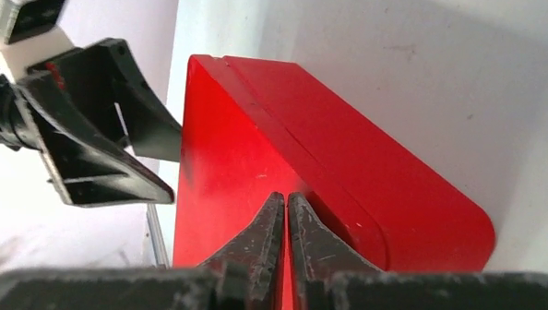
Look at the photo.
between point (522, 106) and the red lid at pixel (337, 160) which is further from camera The red lid at pixel (337, 160) sits farther back.
